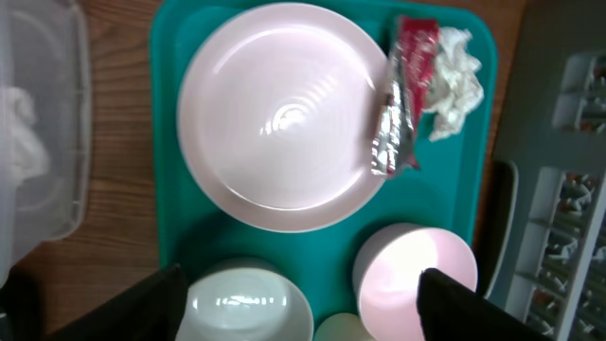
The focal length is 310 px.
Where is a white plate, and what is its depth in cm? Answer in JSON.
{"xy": [287, 70], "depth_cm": 25.7}
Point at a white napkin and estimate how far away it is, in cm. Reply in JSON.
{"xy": [455, 96], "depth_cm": 27.6}
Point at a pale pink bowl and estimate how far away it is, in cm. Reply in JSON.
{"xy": [409, 247], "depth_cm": 31.8}
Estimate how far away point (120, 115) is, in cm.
24.5
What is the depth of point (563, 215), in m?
0.259
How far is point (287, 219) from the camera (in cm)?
27.5
